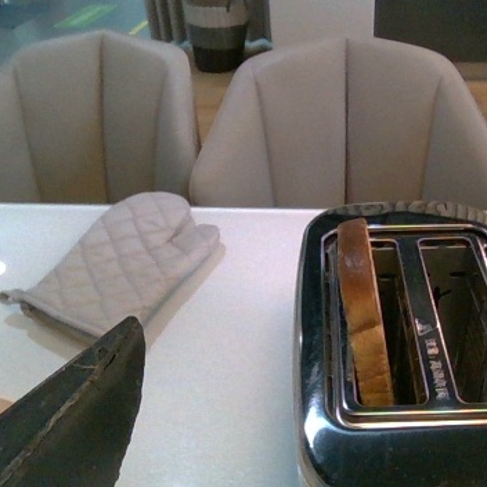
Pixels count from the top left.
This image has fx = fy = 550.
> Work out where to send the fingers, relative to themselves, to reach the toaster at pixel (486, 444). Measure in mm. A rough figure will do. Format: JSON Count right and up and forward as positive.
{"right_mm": 67, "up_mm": -152, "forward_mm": 93}
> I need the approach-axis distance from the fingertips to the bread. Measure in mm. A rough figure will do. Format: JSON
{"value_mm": 170}
